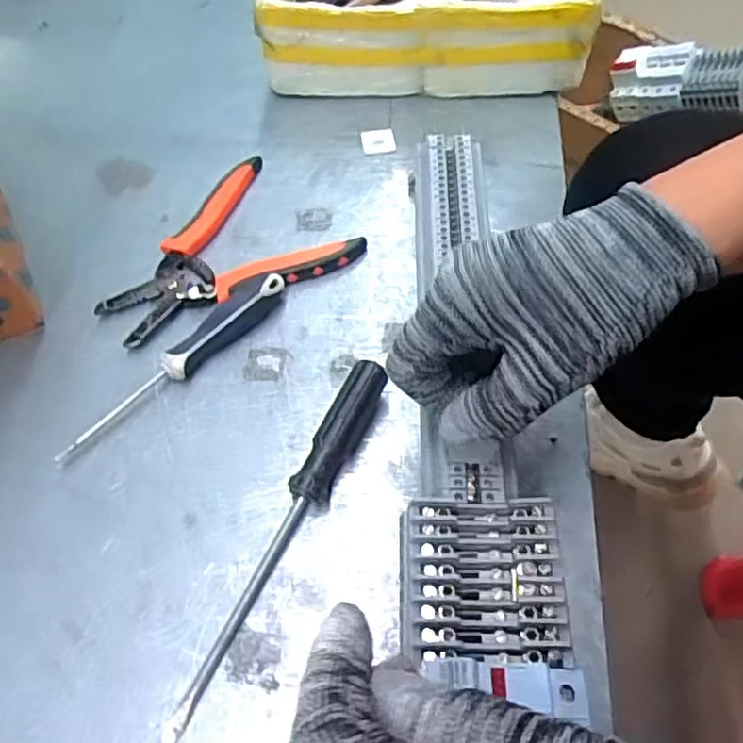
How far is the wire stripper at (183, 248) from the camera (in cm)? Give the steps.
Edge pixels: (259, 156), (99, 316)
Physical size parallel to the image plane ~ 14.9 cm
Size in the image = sqrt((259 - 99)**2 + (316 - 156)**2) = 226 px
Focal length ~ 650 px
Distance from the camera = focal length * physical size / size in the image = 650 * 14.9 / 226 = 42.9 cm
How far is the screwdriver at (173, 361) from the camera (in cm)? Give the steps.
Edge pixels: (60, 464), (275, 274)
Physical size parallel to the image plane ~ 16.6 cm
Size in the image = sqrt((275 - 60)**2 + (464 - 274)**2) = 287 px
Distance from the camera = focal length * physical size / size in the image = 650 * 16.6 / 287 = 37.6 cm
